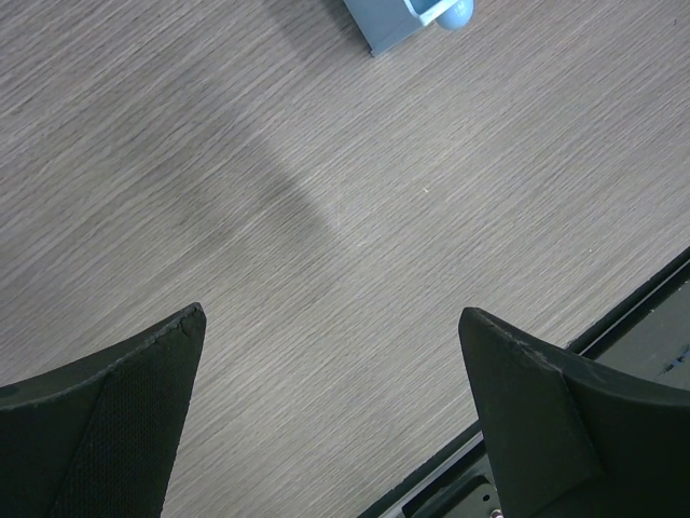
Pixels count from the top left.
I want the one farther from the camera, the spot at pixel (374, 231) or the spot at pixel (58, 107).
the spot at pixel (374, 231)

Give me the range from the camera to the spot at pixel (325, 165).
249 mm

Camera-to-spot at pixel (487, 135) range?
271 mm

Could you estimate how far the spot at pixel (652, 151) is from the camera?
307 mm

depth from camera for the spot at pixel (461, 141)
268 mm

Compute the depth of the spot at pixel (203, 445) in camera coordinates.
271 mm

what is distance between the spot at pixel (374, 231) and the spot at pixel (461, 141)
79 mm

